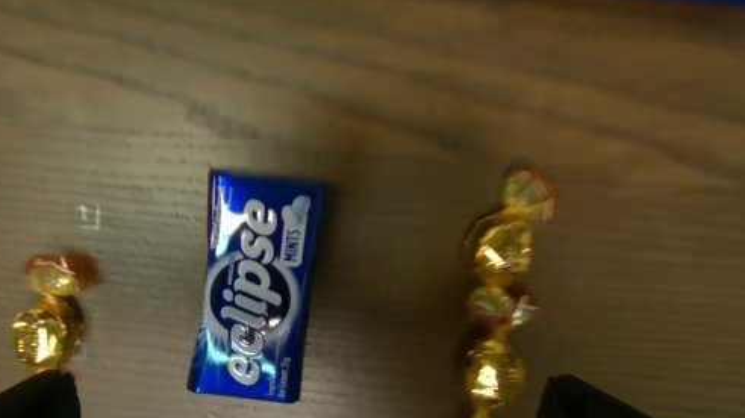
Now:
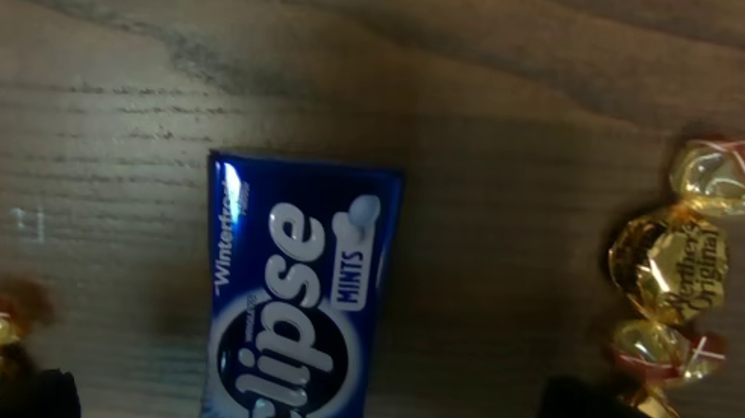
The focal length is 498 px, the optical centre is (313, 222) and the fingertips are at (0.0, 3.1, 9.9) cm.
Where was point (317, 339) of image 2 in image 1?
[271, 283]
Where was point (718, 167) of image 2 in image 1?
[525, 186]
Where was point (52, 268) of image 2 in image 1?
[102, 246]
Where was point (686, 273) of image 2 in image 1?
[506, 250]
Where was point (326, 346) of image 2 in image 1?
[277, 288]
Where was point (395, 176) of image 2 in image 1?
[321, 184]
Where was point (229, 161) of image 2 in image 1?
[221, 174]
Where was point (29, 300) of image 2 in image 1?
[85, 267]
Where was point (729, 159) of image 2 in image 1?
[531, 182]
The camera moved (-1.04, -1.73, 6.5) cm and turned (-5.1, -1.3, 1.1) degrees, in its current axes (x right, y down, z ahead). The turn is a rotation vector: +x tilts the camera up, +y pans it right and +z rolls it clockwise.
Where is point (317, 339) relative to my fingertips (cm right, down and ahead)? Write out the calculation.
Same point in image 1: (271, 283)
Lens distortion: small
Without the rotation = (271, 283) rotated by (5.1, 1.3, -1.1) degrees = (283, 239)
Parallax in y = 239 - 339 = -100 px
Pixels from centre = 239 - 222 = 17 px
Depth = (focal length × move down - pixels from centre × move ahead) / parallax = (498 × (-1.73) - 17 × 6.5) / (-100) = (-861.54 - 110.5) / (-100) = -972.04 / (-100) = 9.7 cm
Right of the camera = (x - centre x) × depth / focal length = (317 - 313) × 9.7 / 498 = 0.1 cm
Down from the camera = (y - centre y) × depth / focal length = (339 - 222) × 9.7 / 498 = 2.3 cm
From the fingertips = (right, down, depth) - fingertips = (0.1, 2.3, 9.7) - (0.0, 3.1, 9.9) = (0.1, -0.8, -0.2) cm
Between the fingers? yes
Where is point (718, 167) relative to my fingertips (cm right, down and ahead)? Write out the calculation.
Same point in image 1: (525, 186)
Lens distortion: small
Without the rotation = (525, 186) rotated by (5.1, 1.3, -1.1) degrees = (540, 136)
Parallax in x = 540 - 718 = -178 px
Pixels from centre = 540 - 313 = 227 px
Depth = (focal length × move right - pixels from centre × move ahead) / parallax = (498 × (-1.04) - 227 × 6.5) / (-178) = (-517.92 - 1475.5) / (-178) = -1993.42 / (-178) = 11.2 cm
Right of the camera = (x - centre x) × depth / focal length = (718 - 313) × 11.2 / 498 = 9.1 cm
Down from the camera = (y - centre y) × depth / focal length = (167 - 222) × 11.2 / 498 = -1.2 cm
From the fingertips = (right, down, depth) - fingertips = (9.1, -1.2, 11.2) - (0.0, 3.1, 9.9) = (9.1, -4.3, 1.3) cm
Between the fingers? no
